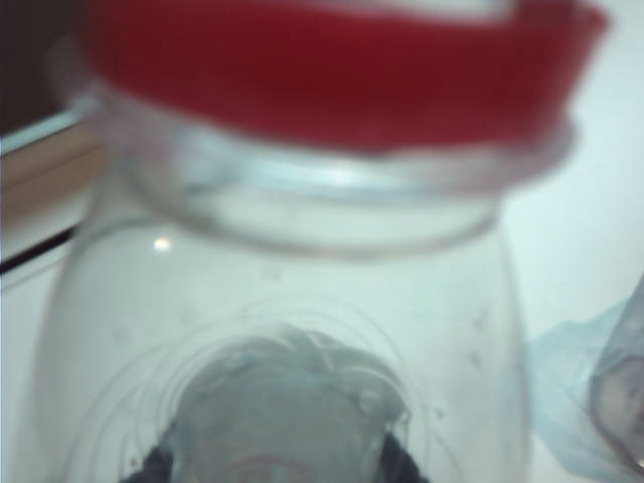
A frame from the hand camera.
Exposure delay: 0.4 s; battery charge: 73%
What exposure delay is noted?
The noted exposure delay is 0.4 s.
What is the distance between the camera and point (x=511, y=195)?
Roughly 12.8 inches.
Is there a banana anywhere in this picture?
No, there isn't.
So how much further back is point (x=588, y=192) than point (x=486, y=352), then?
Point (x=588, y=192) is 2.6 inches farther back.
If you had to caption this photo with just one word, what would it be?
Jar
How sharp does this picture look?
It looks quite blurry and soft throughout.
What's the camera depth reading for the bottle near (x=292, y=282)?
About 11.4 inches from the camera.
